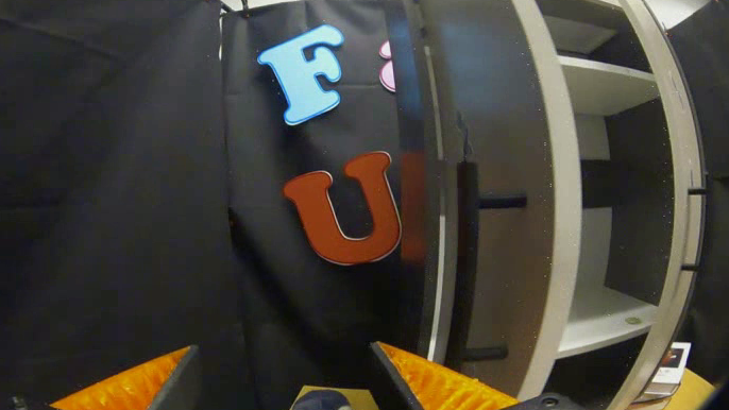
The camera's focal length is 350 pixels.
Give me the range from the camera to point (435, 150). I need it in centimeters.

36.4 cm

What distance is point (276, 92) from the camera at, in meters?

0.935 m

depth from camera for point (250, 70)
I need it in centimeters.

90.8 cm

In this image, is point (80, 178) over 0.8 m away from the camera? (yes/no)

no

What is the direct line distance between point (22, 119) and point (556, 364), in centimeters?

116.9 cm

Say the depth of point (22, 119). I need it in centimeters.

31.4 cm

